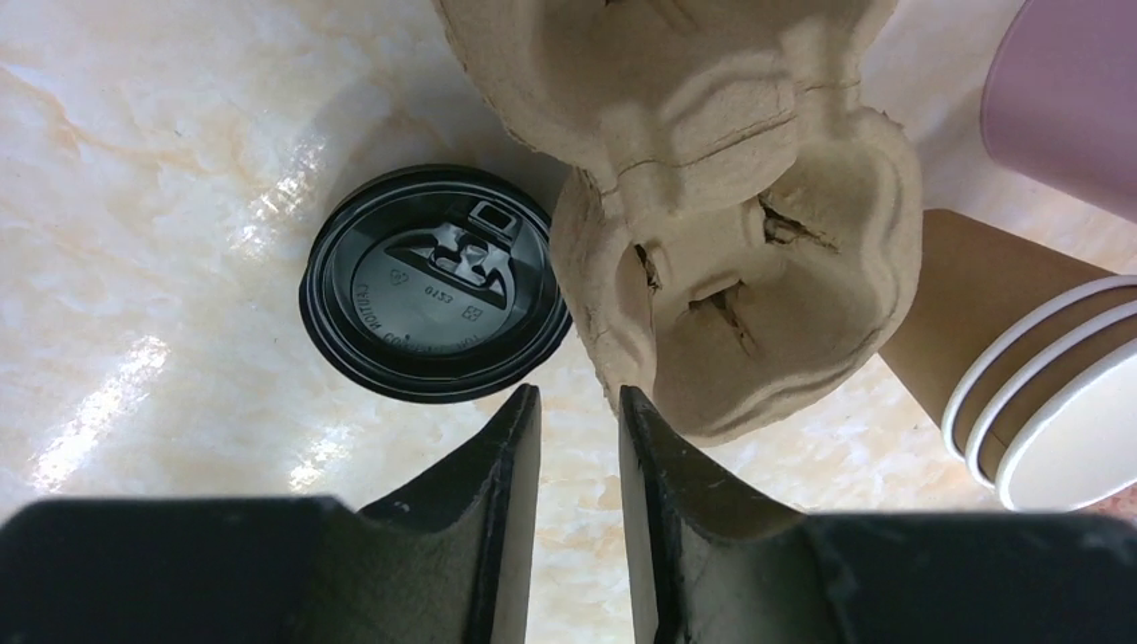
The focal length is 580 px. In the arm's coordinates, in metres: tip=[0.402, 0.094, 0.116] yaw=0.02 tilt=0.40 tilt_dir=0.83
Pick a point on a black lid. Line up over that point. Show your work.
Black lid: at (432, 305)
Spot straight below the gripper: (518, 260)
Offset right in the picture ≈ -0.032 m
Offset up in the picture ≈ -0.013 m
Picture right, in the arm's axes = (cos(yaw), sin(yaw)) = (cos(0.02), sin(0.02)) = (1.000, 0.020)
Picture up, in the arm's axes = (-sin(yaw), cos(yaw)) = (-0.020, 1.000)
Move = offset right * picture right + offset up * picture up = -0.032 * (1.000, 0.020) + (-0.013) * (-0.020, 1.000) = (-0.032, -0.014) m
New position = tip + move = (0.402, 0.094) + (-0.032, -0.014) = (0.370, 0.080) m
Distance to move = sqrt((-0.032)^2 + (-0.014)^2) = 0.035 m
Lined up before moving (within 0.02 m)? 0.035 >= 0.02, so no
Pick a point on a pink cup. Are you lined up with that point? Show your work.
Pink cup: at (1059, 94)
Spot straight below the gripper: (518, 260)
Offset right in the picture ≈ 0.202 m
Offset up in the picture ≈ 0.052 m
Picture right, in the arm's axes = (cos(yaw), sin(yaw)) = (cos(0.02), sin(0.02)) = (1.000, 0.020)
Picture up, in the arm's axes = (-sin(yaw), cos(yaw)) = (-0.020, 1.000)
Move = offset right * picture right + offset up * picture up = 0.202 * (1.000, 0.020) + 0.052 * (-0.020, 1.000) = (0.201, 0.056) m
New position = tip + move = (0.402, 0.094) + (0.201, 0.056) = (0.603, 0.150) m
Distance to move = sqrt(0.201^2 + 0.056^2) = 0.209 m
Lined up (within 0.02 m)? 0.209 >= 0.02, so no
